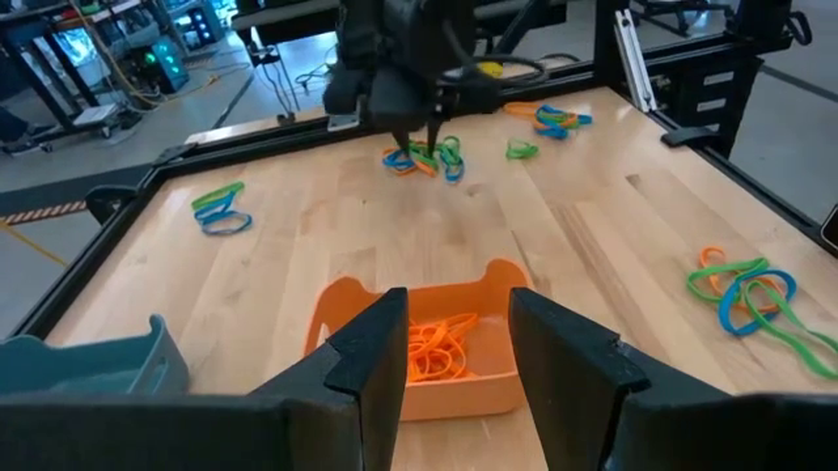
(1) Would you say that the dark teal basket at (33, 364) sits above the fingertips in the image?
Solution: No.
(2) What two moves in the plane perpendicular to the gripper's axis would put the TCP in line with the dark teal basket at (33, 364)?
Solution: 33.4 cm left, 16.1 cm down.
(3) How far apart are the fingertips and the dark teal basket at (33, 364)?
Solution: 41.9 cm.
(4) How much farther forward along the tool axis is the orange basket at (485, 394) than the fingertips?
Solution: 11.0 cm.
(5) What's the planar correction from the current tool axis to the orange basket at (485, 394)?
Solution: 2.7 cm right, 11.8 cm down.
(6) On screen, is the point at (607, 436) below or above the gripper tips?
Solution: Below.
